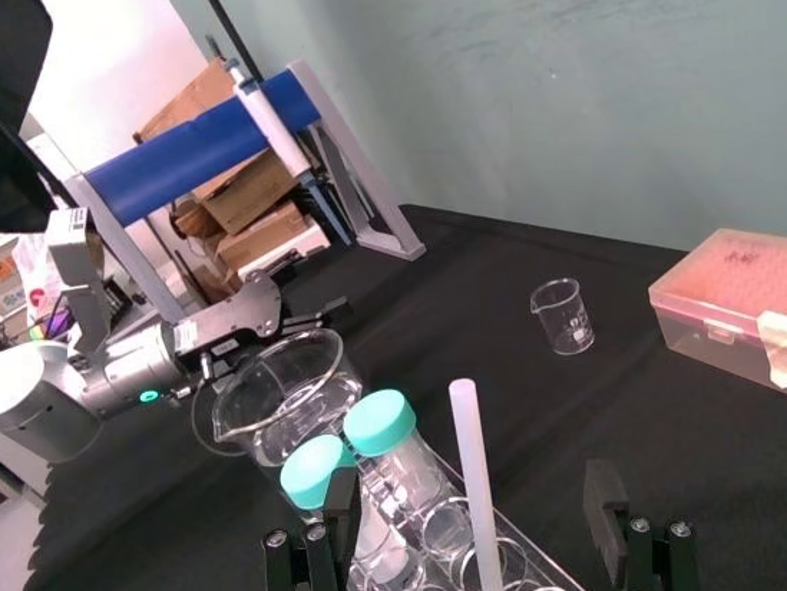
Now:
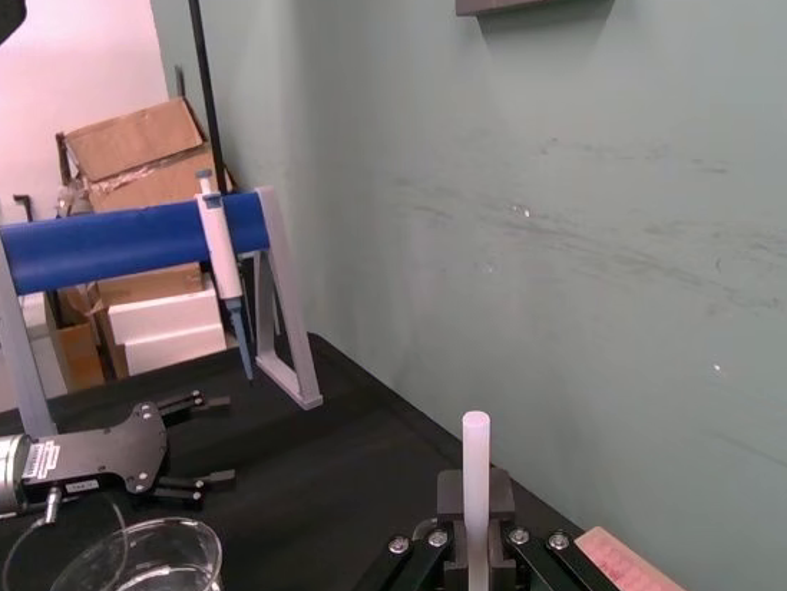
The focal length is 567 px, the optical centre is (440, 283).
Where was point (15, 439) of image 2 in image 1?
[157, 325]
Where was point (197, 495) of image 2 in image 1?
[318, 324]
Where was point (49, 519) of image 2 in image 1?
[207, 376]
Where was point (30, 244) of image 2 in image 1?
[115, 181]
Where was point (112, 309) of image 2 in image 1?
[240, 271]
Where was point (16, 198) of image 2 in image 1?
hidden
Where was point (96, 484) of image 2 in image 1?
[236, 342]
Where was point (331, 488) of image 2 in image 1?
[452, 307]
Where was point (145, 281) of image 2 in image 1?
[257, 238]
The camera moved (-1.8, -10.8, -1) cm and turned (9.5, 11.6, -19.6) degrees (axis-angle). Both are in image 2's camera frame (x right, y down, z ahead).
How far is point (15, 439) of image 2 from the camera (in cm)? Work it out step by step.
Match in image 1: (157, 325)
Lens distortion: small
Without the rotation = (157, 325) rotated by (-9.5, -11.6, 19.6) degrees = (-22, 297)
Disparity in y = 297 − 439 = -142 px
Pixels from centre = 297 − 283 = 14 px
Depth = (focal length × move down − pixels from centre × move ahead) / disparity = (567 × (-10.8) − 14 × (-1)) / (-142) = (-6123.6 − (-14)) / (-142) = -6109.6 / (-142) = 43.0 cm
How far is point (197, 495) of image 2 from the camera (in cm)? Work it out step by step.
Match in image 1: (318, 324)
Lens distortion: small
Without the rotation = (318, 324) rotated by (-9.5, -11.6, 19.6) degrees = (164, 357)
Disparity in y = 357 − 495 = -138 px
Pixels from centre = 357 − 283 = 74 px
Depth = (focal length × move down − pixels from centre × move ahead) / disparity = (567 × (-10.8) − 74 × (-1)) / (-138) = (-6123.6 − (-74)) / (-138) = -6049.6 / (-138) = 43.8 cm
